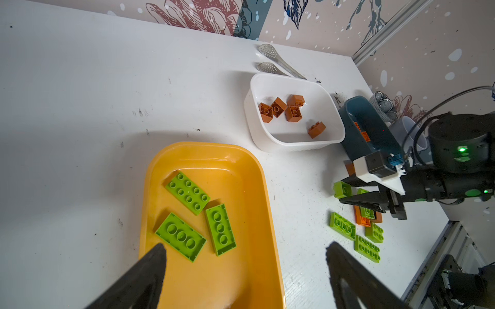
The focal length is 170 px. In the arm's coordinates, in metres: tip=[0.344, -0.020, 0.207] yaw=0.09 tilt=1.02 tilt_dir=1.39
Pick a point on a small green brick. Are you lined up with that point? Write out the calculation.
Small green brick: pixel (178, 234)
Going straight down, the gripper lands at: (192, 251)
Offset right in the picture: about -0.022 m
Offset up in the picture: about 0.020 m
Picture right, in the arm's axes = (cos(yaw), sin(yaw)) = (cos(0.09), sin(0.09)) = (0.996, 0.090)
Picture up, in the arm's axes = (-sin(yaw), cos(yaw)) = (-0.090, 0.996)
Move = offset right * picture right + offset up * picture up = -0.022 * (0.996, 0.090) + 0.020 * (-0.090, 0.996) = (-0.024, 0.018) m
Goal = tip + move = (0.344, -0.020) + (-0.024, 0.018) = (0.320, -0.002) m
Length of the move = sqrt((-0.024)^2 + 0.018^2) = 0.030 m
Lined up (within 0.02 m)? 0.030 >= 0.02, so no
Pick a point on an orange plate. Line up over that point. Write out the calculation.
Orange plate: pixel (236, 279)
Going straight down, the gripper lands at: (192, 251)
Offset right in the picture: about 0.070 m
Offset up in the picture: about -0.034 m
Picture right, in the arm's axes = (cos(yaw), sin(yaw)) = (cos(0.09), sin(0.09)) = (0.996, 0.090)
Picture up, in the arm's axes = (-sin(yaw), cos(yaw)) = (-0.090, 0.996)
Move = offset right * picture right + offset up * picture up = 0.070 * (0.996, 0.090) + (-0.034) * (-0.090, 0.996) = (0.073, -0.028) m
Goal = tip + move = (0.344, -0.020) + (0.073, -0.028) = (0.417, -0.048) m
Length of the move = sqrt(0.073^2 + (-0.028)^2) = 0.078 m
Lined up already (within 0.02 m)? 0.078 >= 0.02, so no
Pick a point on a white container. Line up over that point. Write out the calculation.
White container: pixel (274, 139)
Going straight down, the gripper lands at: (192, 251)
Offset right in the picture: about 0.113 m
Offset up in the picture: about 0.164 m
Picture right, in the arm's axes = (cos(yaw), sin(yaw)) = (cos(0.09), sin(0.09)) = (0.996, 0.090)
Picture up, in the arm's axes = (-sin(yaw), cos(yaw)) = (-0.090, 0.996)
Move = offset right * picture right + offset up * picture up = 0.113 * (0.996, 0.090) + 0.164 * (-0.090, 0.996) = (0.098, 0.174) m
Goal = tip + move = (0.344, -0.020) + (0.098, 0.174) = (0.442, 0.154) m
Length of the move = sqrt(0.098^2 + 0.174^2) = 0.200 m
Lined up already (within 0.02 m)? 0.200 >= 0.02, so no
